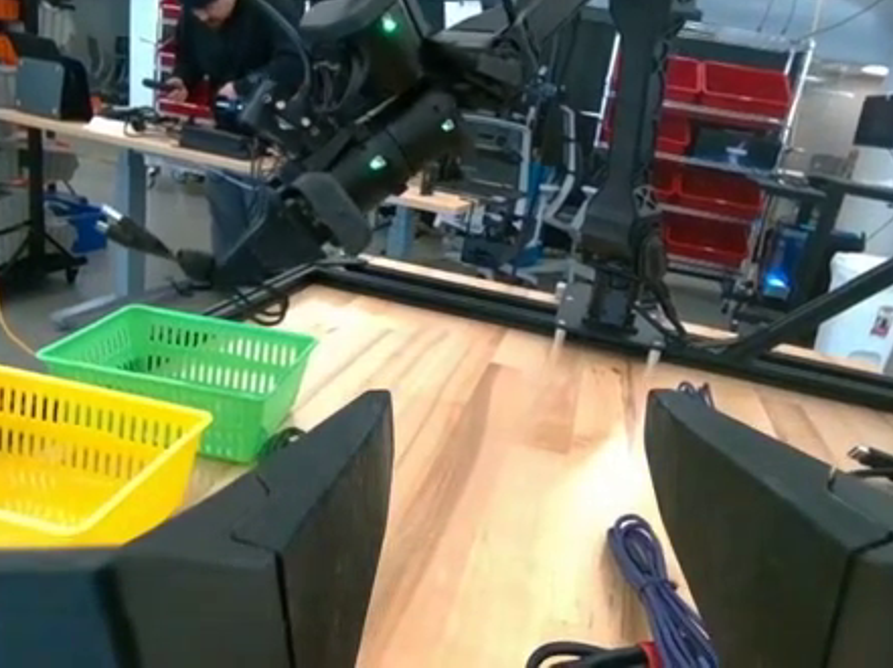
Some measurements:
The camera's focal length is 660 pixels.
Query: Seen in this image, does the green basket near (219,365) lie left or right of the gripper?
Result: left
Query: Which direction, right or left, gets the green basket near (219,365) over to the yellow basket near (7,456)?
Result: left
Query: Should the gripper move down or up in the image if it needs to close in on the yellow basket near (7,456)?
Result: down
